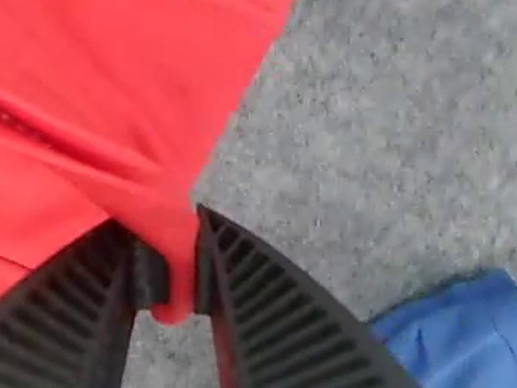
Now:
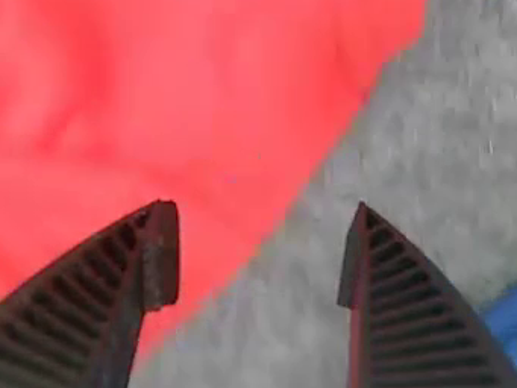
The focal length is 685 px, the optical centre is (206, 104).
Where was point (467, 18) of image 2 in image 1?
[300, 113]
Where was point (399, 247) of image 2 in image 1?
on the gripper
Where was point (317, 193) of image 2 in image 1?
hidden
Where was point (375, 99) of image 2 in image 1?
[221, 176]
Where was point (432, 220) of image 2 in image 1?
hidden
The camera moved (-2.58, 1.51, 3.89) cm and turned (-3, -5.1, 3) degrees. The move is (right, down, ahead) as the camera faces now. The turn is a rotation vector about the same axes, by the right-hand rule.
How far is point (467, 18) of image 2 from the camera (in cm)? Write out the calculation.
Match in image 1: (300, 113)
Lens distortion: small
With the camera's turn undone = (300, 113) rotated by (3, 5.1, -3) degrees = (363, 70)
Parallax in x = 363 - 467 = -104 px
Pixels from centre = 363 - 206 = 157 px
Depth = (focal length * move right - pixels from centre * move ahead) / parallax = (685 * (-2.58) - 157 * 3.89) / (-104) = (-1767.3 - 610.73) / (-104) = -2378.03 / (-104) = 22.9 cm
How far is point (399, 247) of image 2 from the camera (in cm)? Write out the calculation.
Match in image 1: it moves with the camera, so can't triangulate
Estimated depth ≈ 11.8 cm
